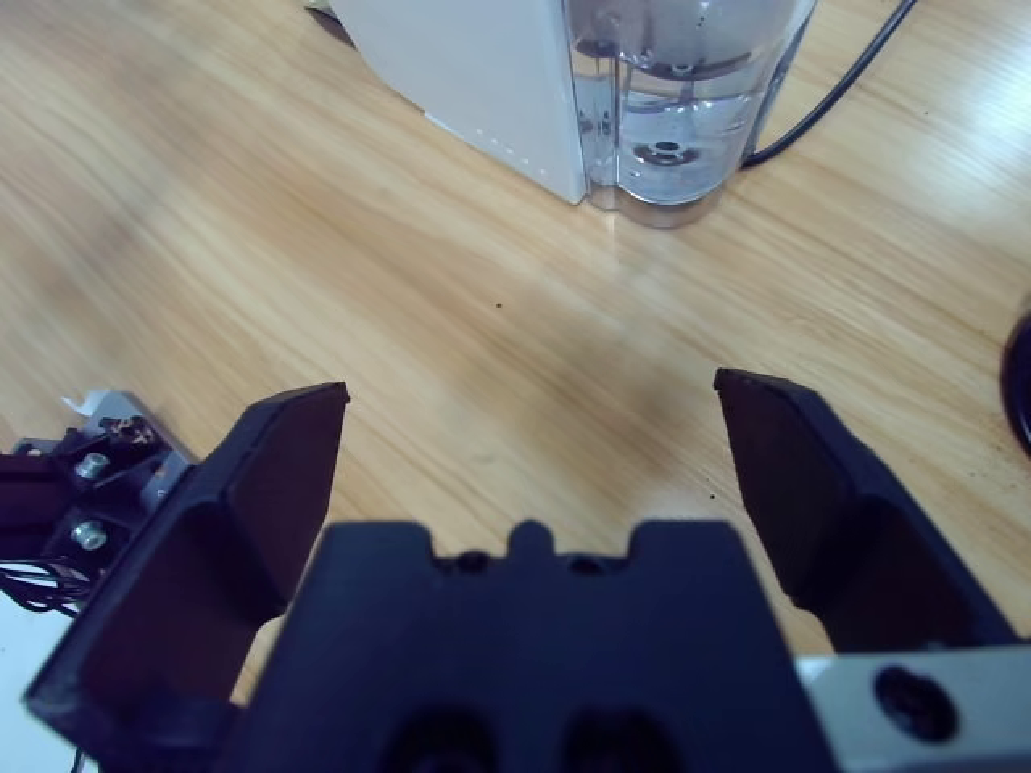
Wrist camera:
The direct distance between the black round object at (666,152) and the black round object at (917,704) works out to 0.221 meters.
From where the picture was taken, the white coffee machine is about 0.193 meters away.
